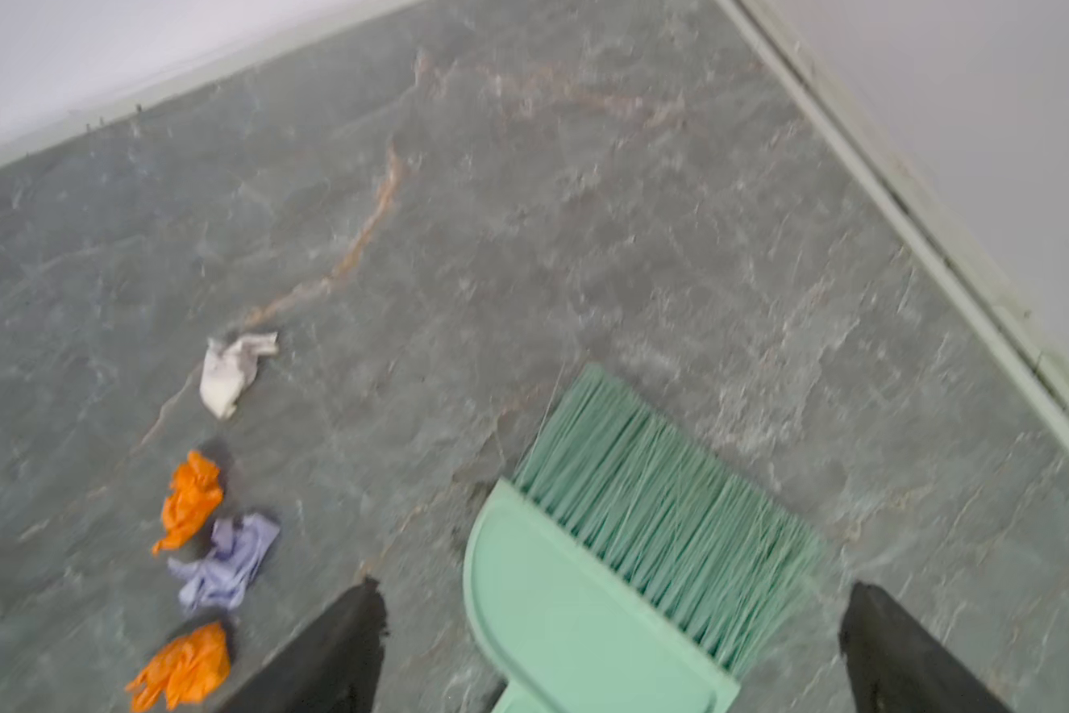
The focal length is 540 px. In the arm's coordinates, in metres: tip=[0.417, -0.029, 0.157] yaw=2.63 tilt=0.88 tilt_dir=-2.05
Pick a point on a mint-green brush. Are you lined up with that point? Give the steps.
Mint-green brush: pixel (585, 638)
Where the gripper would land if it went straight down: (623, 583)
Offset right in the image: about -0.016 m
Offset up in the image: about -0.018 m
Image right, in the arm's axes = (cos(yaw), sin(yaw)) = (cos(2.63), sin(2.63)) = (-0.872, 0.490)
Image up, in the arm's axes = (-sin(yaw), cos(yaw)) = (-0.490, -0.872)
Move = offset right * image right + offset up * image up = -0.016 * (-0.872, 0.490) + (-0.018) * (-0.490, -0.872) = (0.023, 0.008) m
Goal = tip + move = (0.417, -0.029) + (0.023, 0.008) = (0.440, -0.021) m
Length of the move = sqrt(0.023^2 + 0.008^2) = 0.024 m
Lined up (within 0.02 m)? 0.024 >= 0.02, so no
